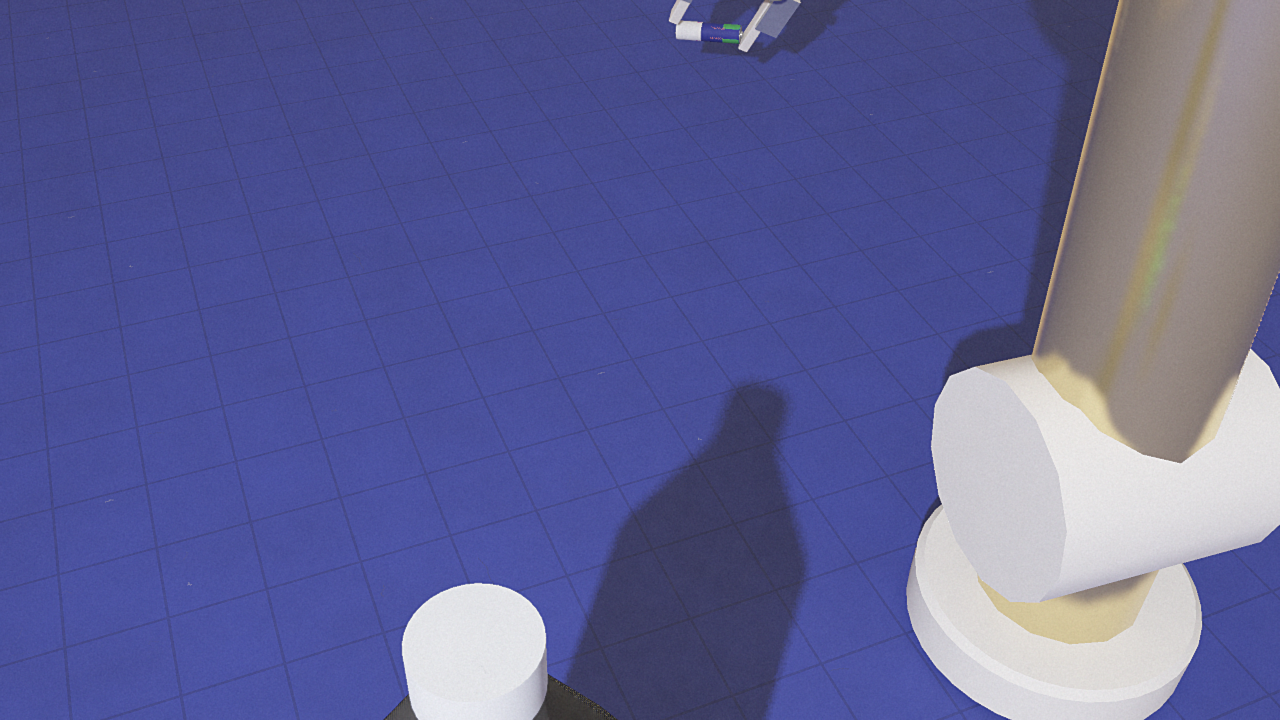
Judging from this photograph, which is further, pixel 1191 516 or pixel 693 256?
pixel 693 256

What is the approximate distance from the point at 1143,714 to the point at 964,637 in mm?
94

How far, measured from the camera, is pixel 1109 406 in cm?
50.7

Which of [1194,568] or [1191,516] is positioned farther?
[1194,568]

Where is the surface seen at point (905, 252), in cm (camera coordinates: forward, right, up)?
(89.4, 19.3, 7.8)

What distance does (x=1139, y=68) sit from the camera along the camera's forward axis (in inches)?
17.25

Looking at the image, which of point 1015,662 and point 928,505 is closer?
point 1015,662

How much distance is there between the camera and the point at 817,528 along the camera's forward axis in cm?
69.4

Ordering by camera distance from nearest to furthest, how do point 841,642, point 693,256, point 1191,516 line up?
point 1191,516 < point 841,642 < point 693,256

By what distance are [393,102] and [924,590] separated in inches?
25.04

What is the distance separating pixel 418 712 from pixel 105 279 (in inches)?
26.79

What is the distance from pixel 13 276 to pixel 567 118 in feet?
1.426

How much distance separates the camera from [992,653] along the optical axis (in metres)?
0.592

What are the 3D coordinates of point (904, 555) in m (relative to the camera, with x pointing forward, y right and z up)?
(0.681, 0.146, -0.108)

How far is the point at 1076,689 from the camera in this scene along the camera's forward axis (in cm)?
57.8

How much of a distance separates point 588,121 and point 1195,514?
626 millimetres

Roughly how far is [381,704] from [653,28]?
0.740 m

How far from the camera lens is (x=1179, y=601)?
0.618 meters

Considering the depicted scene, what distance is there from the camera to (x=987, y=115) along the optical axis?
1.045 meters

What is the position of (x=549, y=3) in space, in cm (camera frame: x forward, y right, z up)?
(118.3, -8.7, 34.2)

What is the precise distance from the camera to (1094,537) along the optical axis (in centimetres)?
51.3

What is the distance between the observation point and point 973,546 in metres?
0.585

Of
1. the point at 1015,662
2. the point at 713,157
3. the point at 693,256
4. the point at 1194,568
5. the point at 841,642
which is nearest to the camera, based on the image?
the point at 1015,662
